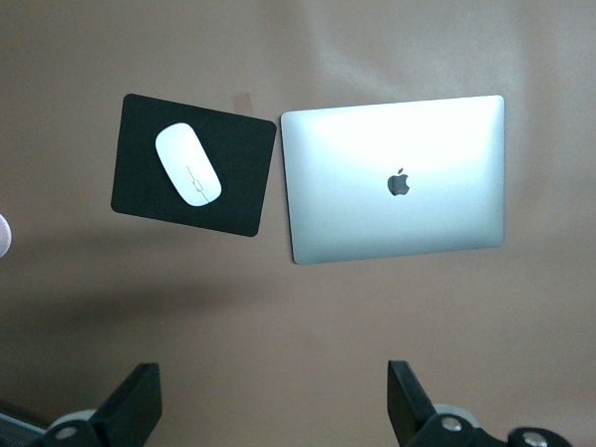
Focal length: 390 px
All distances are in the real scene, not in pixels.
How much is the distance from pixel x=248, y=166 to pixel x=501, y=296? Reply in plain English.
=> Close to 0.418 m.
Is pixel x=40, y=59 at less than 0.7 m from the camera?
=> Yes.
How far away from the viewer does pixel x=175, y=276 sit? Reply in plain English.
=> It's about 0.555 m away.
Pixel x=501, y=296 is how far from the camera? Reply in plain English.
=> Somewhere near 0.571 m.
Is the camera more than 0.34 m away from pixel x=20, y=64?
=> Yes.
